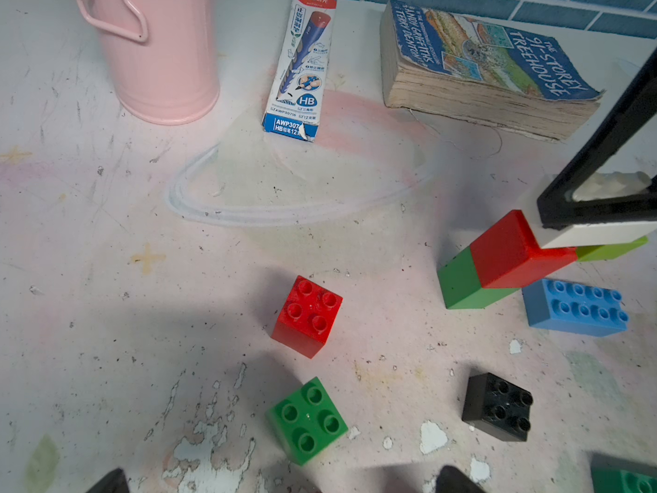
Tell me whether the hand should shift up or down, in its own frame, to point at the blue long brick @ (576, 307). down
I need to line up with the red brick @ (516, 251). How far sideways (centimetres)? 13.9cm to the right
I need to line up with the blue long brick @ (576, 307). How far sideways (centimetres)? 22.1cm to the right
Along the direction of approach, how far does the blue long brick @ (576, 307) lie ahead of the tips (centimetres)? roughly 14.3cm
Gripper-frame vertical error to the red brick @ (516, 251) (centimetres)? 2.6cm up
